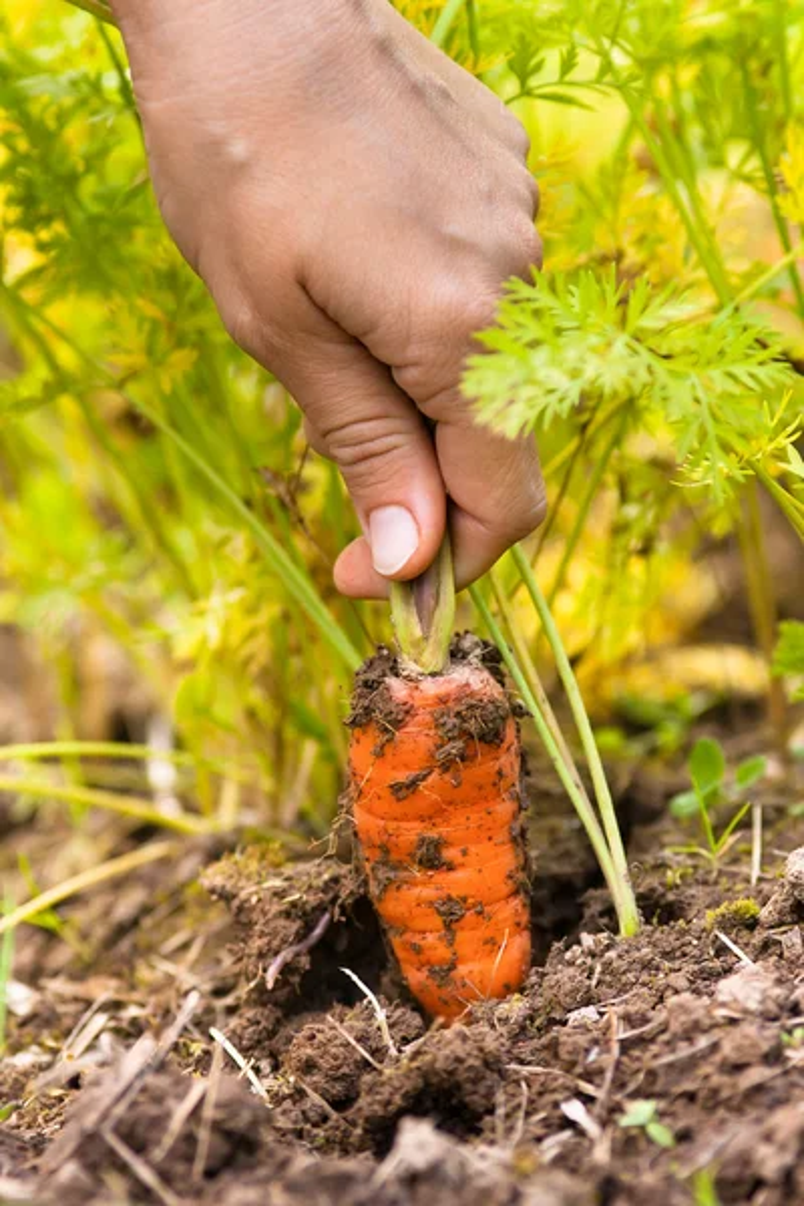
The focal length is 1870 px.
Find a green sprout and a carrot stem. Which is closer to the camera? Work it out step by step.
Green sprout: at (716, 794), depth ≈ 51.6 cm
Carrot stem: at (587, 746), depth ≈ 43.9 cm
Comparison: 43.9 < 51.6
Answer: carrot stem
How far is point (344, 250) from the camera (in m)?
0.38
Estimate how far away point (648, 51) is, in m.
0.44
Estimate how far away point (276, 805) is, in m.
0.57
